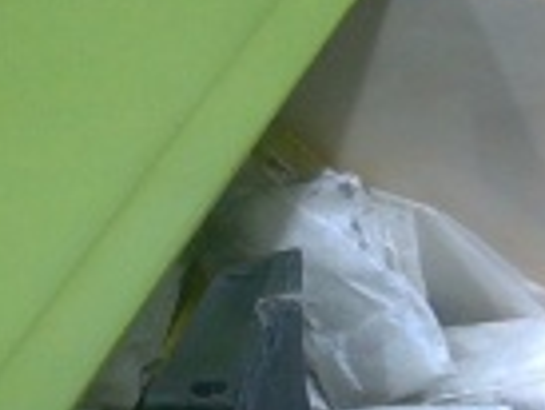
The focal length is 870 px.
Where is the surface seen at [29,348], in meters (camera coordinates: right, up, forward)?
(-0.024, -0.015, 0.090)

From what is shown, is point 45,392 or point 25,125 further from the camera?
point 25,125

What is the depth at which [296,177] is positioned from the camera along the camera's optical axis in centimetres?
17.0

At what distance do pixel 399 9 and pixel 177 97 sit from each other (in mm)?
49

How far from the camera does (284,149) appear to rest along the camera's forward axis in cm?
17.4

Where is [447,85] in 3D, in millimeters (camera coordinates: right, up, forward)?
(31, 21, 153)

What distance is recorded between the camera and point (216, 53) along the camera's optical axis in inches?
4.66

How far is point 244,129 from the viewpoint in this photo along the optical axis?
0.342 feet

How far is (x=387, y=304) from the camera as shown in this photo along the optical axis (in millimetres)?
152

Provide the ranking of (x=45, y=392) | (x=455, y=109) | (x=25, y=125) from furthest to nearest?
(x=455, y=109), (x=25, y=125), (x=45, y=392)

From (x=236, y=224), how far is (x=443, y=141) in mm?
42

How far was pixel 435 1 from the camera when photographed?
5.53 inches

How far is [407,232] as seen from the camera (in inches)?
6.56

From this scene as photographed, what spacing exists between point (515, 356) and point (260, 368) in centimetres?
9.0

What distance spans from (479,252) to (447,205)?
0.012 meters

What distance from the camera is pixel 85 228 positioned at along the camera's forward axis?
0.103 metres

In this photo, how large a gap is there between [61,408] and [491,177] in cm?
10.5

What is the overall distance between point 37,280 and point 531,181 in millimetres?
97

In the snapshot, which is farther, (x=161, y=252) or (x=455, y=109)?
(x=455, y=109)

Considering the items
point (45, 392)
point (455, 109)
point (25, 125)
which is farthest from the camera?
point (455, 109)

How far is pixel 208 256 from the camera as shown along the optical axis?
0.504 ft

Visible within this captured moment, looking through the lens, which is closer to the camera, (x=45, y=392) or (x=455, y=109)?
(x=45, y=392)

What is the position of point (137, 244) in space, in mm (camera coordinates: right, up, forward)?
(-14, -4, 96)
